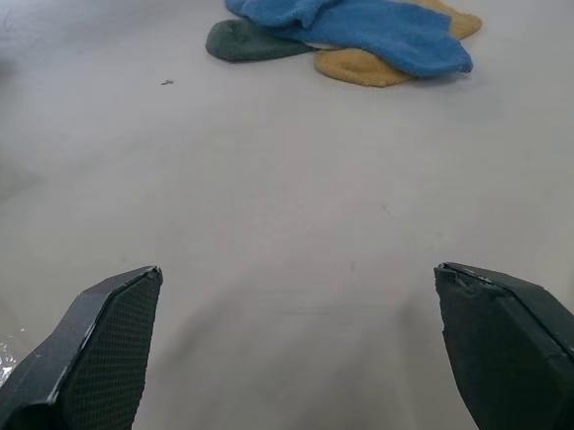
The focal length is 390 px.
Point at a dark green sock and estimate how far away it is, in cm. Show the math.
Position in the image: (234, 40)
Endpoints: (207, 41), (293, 41)
Size in pixels = 293 - 207 = 86 px
Actual size ~ 6.6 cm
Depth = focal length * actual size / size in pixels = 390 * 6.6 / 86 = 29.9 cm
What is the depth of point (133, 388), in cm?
7.9
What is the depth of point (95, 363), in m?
0.064
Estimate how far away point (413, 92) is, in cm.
24.6
